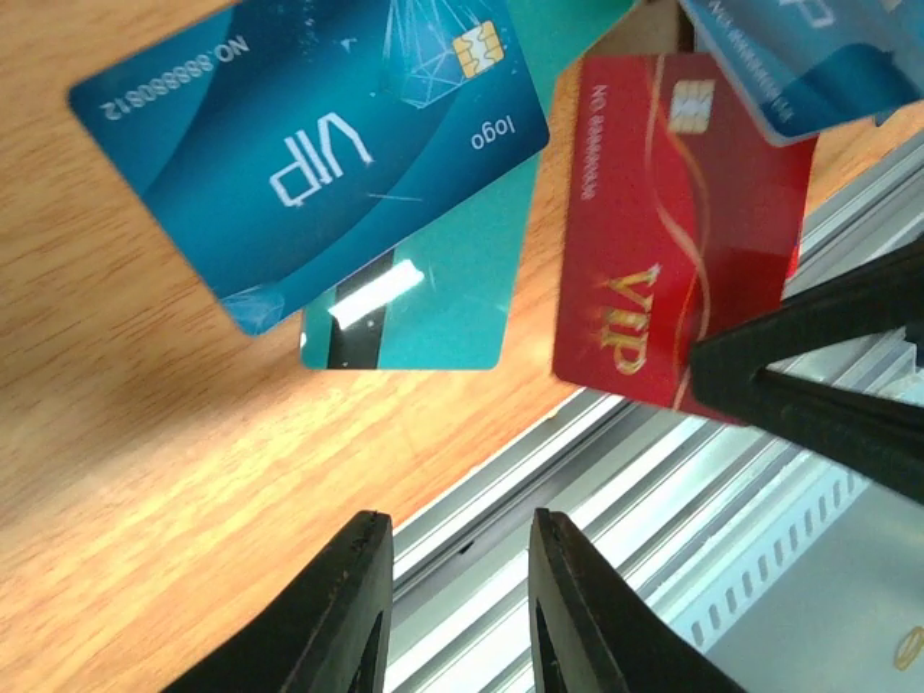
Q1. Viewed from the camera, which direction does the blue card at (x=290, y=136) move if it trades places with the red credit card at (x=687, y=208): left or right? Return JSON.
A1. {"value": "right"}

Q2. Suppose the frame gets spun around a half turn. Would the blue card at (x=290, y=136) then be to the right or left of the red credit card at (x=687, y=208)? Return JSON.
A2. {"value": "right"}

